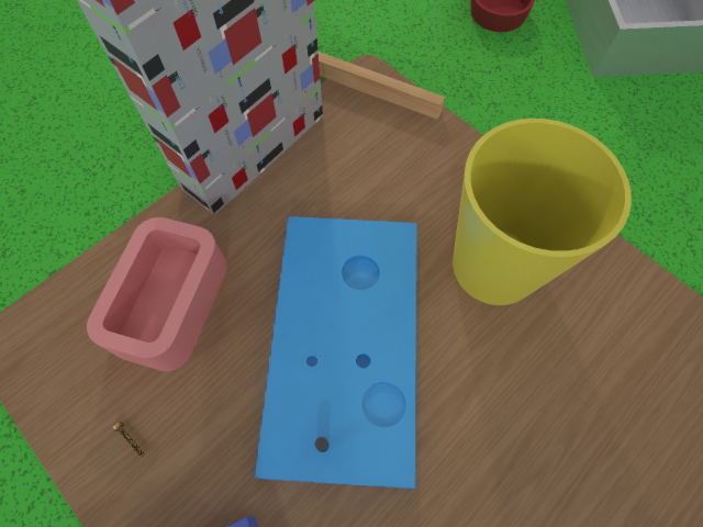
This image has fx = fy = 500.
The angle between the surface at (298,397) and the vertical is 90 deg.
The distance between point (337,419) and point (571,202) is 18.4 cm.
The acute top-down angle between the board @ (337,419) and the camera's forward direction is 3 deg.
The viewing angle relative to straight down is 25 deg.
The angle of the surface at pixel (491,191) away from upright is 7 deg.
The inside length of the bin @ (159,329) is 6.8 cm.
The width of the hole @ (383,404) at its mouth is 2.6 cm.
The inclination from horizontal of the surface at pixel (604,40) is 90 deg.
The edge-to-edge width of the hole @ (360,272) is 2.5 cm.
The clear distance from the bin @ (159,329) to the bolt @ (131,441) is 3.4 cm.
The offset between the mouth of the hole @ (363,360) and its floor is 0.6 cm.
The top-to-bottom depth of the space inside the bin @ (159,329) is 2.4 cm.
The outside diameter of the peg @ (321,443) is 0.7 cm.
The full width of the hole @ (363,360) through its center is 0.9 cm.
